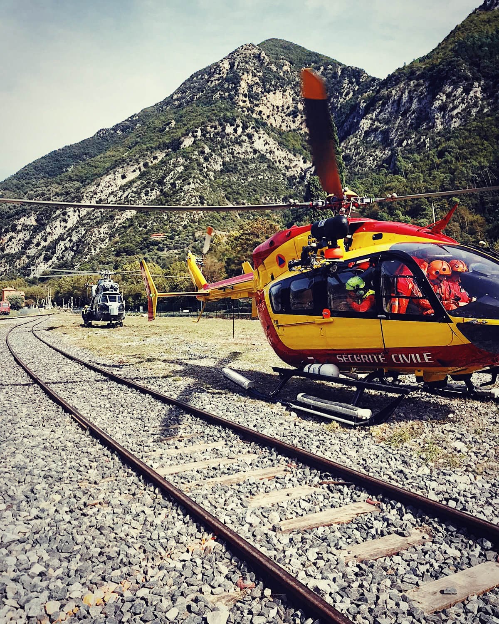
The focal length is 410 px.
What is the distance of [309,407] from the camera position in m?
7.50

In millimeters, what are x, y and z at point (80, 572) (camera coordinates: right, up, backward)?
(-1334, -2051, -3203)

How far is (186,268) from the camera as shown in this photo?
6781cm

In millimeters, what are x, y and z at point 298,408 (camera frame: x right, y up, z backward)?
(874, -1722, -7277)

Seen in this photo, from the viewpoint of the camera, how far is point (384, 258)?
258 inches

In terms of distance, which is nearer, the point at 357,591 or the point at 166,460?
the point at 357,591

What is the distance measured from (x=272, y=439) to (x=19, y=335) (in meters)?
25.6

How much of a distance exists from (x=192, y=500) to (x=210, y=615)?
1553mm

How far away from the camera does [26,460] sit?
18.4 feet

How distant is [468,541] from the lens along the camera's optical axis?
3.45m

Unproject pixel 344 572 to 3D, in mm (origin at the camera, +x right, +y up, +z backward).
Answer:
(723, -1990, -3107)

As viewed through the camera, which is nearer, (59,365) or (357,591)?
(357,591)

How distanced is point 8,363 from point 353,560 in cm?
1477

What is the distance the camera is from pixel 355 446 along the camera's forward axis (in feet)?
19.0

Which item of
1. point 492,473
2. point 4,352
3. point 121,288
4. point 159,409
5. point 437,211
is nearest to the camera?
point 492,473

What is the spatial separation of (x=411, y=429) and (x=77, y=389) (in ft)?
25.6

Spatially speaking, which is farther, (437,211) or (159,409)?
(437,211)

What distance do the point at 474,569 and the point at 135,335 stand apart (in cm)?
2307

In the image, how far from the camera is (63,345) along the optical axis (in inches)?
796

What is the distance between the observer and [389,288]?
6.50m

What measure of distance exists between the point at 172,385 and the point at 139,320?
31.9 m

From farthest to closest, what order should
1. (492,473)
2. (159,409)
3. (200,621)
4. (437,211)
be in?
(437,211)
(159,409)
(492,473)
(200,621)

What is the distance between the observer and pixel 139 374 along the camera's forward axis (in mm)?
11930
